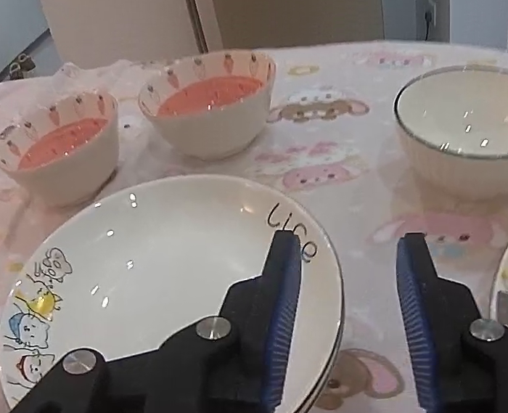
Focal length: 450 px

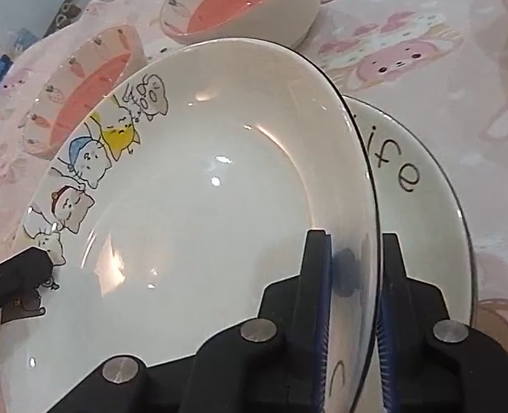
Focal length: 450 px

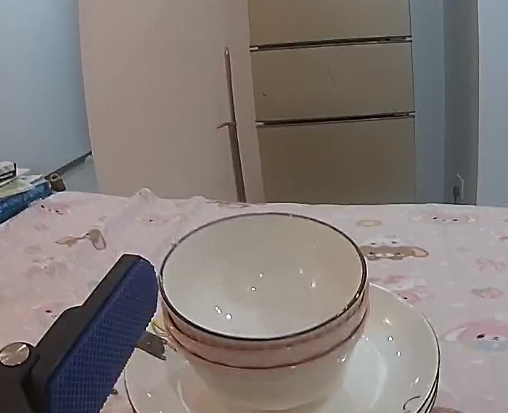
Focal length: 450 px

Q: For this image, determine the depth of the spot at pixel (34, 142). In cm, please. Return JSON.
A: {"value_cm": 332.6}
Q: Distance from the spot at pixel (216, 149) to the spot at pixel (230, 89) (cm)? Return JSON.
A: {"value_cm": 34.5}
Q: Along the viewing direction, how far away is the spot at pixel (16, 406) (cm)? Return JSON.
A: {"value_cm": 6.3}
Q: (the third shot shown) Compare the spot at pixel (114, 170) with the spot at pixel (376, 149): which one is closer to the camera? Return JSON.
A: {"value": "spot at pixel (376, 149)"}
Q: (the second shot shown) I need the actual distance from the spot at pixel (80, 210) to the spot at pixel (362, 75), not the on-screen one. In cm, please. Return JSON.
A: {"value_cm": 17.9}
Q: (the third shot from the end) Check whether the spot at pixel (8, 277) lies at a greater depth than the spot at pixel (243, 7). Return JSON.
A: {"value": false}
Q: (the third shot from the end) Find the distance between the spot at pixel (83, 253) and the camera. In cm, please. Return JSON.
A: {"value_cm": 29.0}
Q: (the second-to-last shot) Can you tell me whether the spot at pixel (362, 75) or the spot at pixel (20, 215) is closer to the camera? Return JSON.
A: {"value": "spot at pixel (362, 75)"}
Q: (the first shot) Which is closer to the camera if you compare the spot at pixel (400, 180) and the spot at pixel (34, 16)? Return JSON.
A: {"value": "spot at pixel (400, 180)"}
